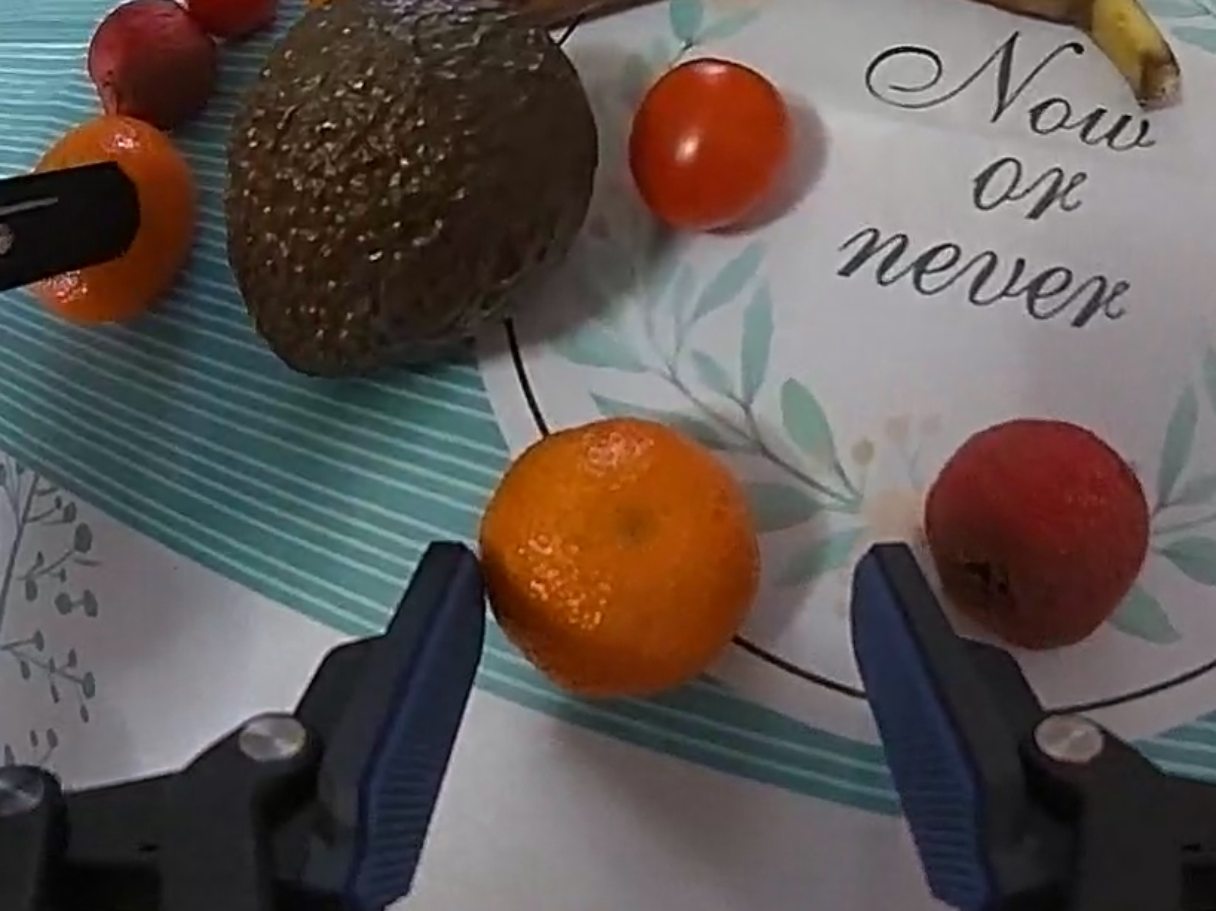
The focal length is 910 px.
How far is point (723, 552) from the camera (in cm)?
11.9
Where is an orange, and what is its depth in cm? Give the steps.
Location: (618, 534)
Edge pixels: (585, 426), (656, 691)
Size in the image = sqrt((656 - 585)^2 + (691 - 426)^2) = 274 px
Actual size: about 3.8 cm
Distance = focal length * actual size / size in the image = 910 * 3.8 / 274 = 12.6 cm
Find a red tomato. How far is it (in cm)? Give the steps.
Location: (708, 132)
Edge pixels: (708, 58), (708, 229)
Size in the image = 229 - 58 = 171 px
Actual size: about 3.0 cm
Distance = focal length * actual size / size in the image = 910 * 3.0 / 171 = 16.0 cm
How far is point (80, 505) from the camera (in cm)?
17.2
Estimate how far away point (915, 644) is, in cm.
9.2
